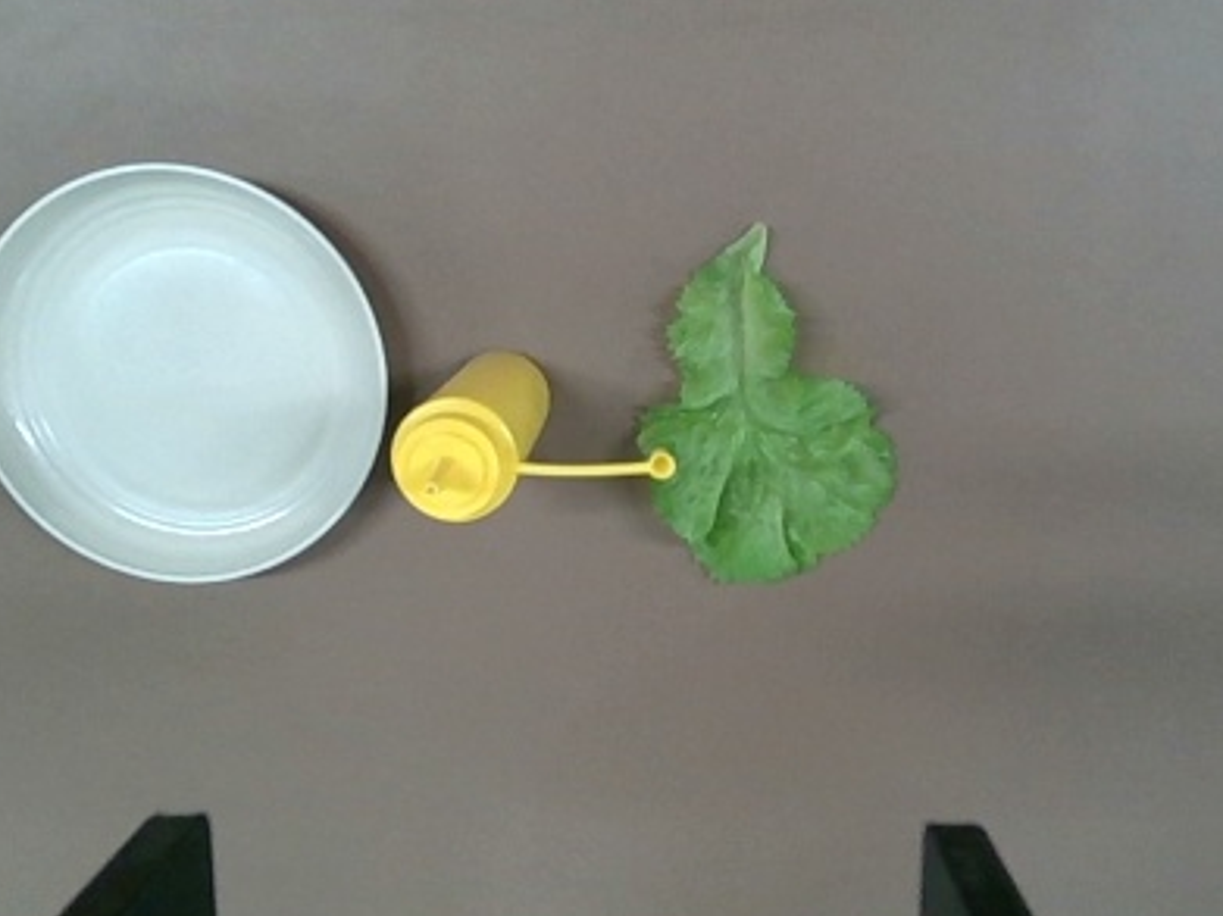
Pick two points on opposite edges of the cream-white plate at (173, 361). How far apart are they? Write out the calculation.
Actual span ≈ 19.6 cm
Edges: (175, 167), (175, 579)
Span in the image = 579 − 167 = 412 px
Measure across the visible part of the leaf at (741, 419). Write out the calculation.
Actual span ≈ 14.1 cm
Edges: (676, 311), (823, 554)
Span in the image = √((823 − 676)² + (554 − 311)²) = 284 px
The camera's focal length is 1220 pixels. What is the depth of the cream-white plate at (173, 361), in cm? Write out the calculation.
Distance = focal length × actual span / span in the image = 1220 × 19.6 / 412 = 58.0 cm
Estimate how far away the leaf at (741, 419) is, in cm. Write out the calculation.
Distance = focal length × actual span / span in the image = 1220 × 14.1 / 284 = 60.6 cm
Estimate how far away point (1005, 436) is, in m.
0.59
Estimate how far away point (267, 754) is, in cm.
62.5
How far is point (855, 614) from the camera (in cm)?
61.1
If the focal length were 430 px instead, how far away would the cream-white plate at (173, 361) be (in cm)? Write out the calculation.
Distance = focal length × actual span / span in the image = 430 × 19.6 / 412 = 20.5 cm
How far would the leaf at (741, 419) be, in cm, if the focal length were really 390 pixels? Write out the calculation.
Distance = focal length × actual span / span in the image = 390 × 14.1 / 284 = 19.4 cm
